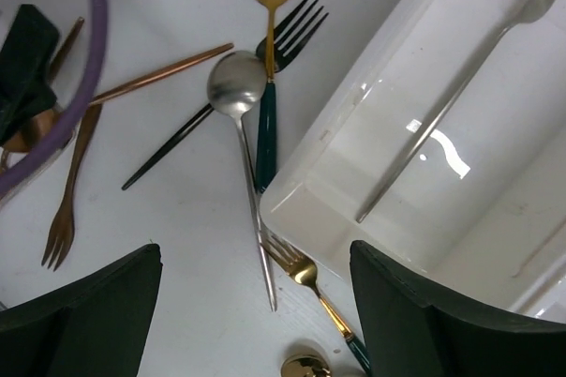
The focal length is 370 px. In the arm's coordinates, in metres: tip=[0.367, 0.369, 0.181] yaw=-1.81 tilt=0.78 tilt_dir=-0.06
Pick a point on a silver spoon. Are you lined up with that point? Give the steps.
Silver spoon: pixel (236, 82)
Where the gripper would land if lowered vertically: (277, 225)
Gap right in the image ~ -0.042 m
Gap up in the image ~ 0.094 m
Image right, in the arm's axes = (cos(yaw), sin(yaw)) = (cos(-1.81), sin(-1.81)) = (-0.237, -0.972)
Image up, in the arm's axes = (-sin(yaw), cos(yaw)) = (0.972, -0.237)
Move = gap right * image right + gap up * image up = -0.042 * (-0.237, -0.972) + 0.094 * (0.972, -0.237) = (0.101, 0.019) m
Target = tip + move = (0.367, 0.369) + (0.101, 0.019) = (0.468, 0.388) m
Distance to move = sqrt(0.101**2 + 0.019**2) = 0.103 m
Lined up (within 0.02 m)? 0.103 >= 0.02, so no
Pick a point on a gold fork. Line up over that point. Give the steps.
Gold fork: pixel (296, 267)
Where the gripper would land if lowered vertically: (277, 225)
Gap right in the image ~ -0.001 m
Gap up in the image ~ -0.051 m
Image right, in the arm's axes = (cos(yaw), sin(yaw)) = (cos(-1.81), sin(-1.81)) = (-0.237, -0.972)
Image up, in the arm's axes = (-sin(yaw), cos(yaw)) = (0.972, -0.237)
Move = gap right * image right + gap up * image up = -0.001 * (-0.237, -0.972) + (-0.051) * (0.972, -0.237) = (-0.049, 0.013) m
Target = tip + move = (0.367, 0.369) + (-0.049, 0.013) = (0.318, 0.382) m
Distance to move = sqrt((-0.049)**2 + 0.013**2) = 0.051 m
Lined up before the move (within 0.02 m)? 0.051 >= 0.02, so no
